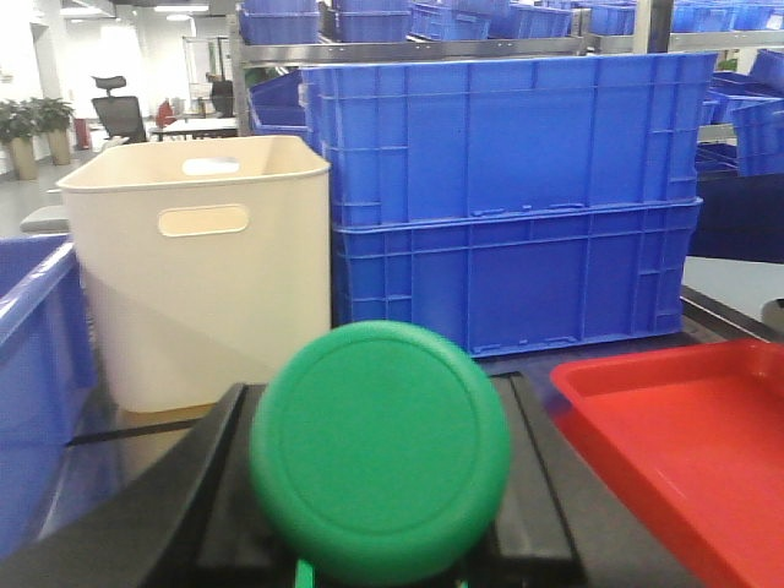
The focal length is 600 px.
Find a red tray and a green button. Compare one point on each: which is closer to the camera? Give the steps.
Red tray: pixel (679, 428), depth ≈ 54.7 cm
Green button: pixel (380, 435), depth ≈ 8.1 cm
Depths: 8.1 < 54.7
Answer: green button
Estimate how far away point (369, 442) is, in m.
0.080
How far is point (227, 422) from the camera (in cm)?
9.8
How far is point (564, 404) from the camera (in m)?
0.591
